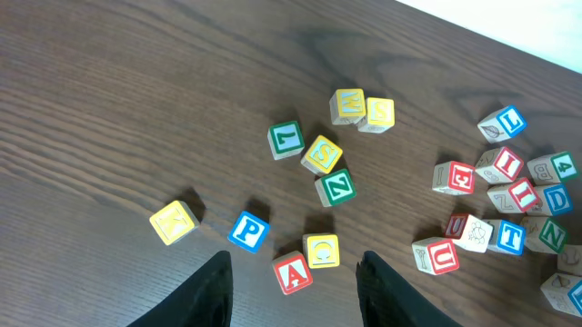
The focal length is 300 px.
[request] Rotate the picture 90 degrees clockwise. Does the block located at x=504, y=123 end up below or above the yellow cube located at x=320, y=243?
[reply] below
[request] Sweeping a sheet leftward across the whole view, which ends up covered last: the block located at x=504, y=123 or the yellow cube located at x=320, y=243?
[reply] the yellow cube
